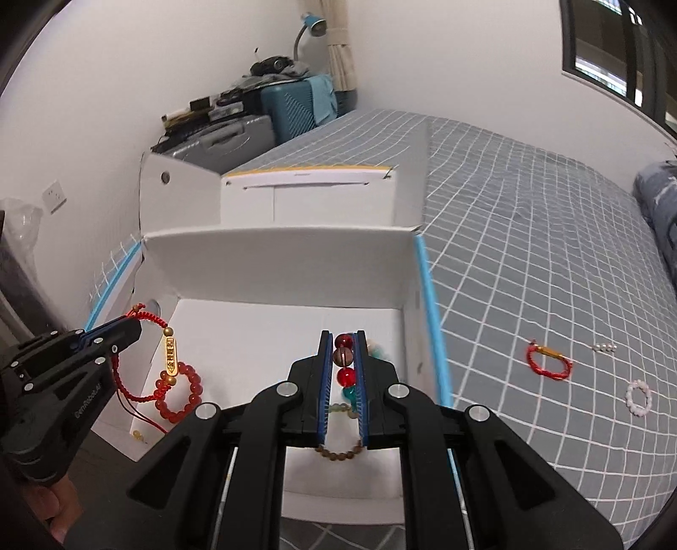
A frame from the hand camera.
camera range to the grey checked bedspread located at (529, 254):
40.3 cm.
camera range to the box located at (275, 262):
27.8 cm.
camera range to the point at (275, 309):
32.6 cm.
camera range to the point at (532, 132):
75.1 cm.
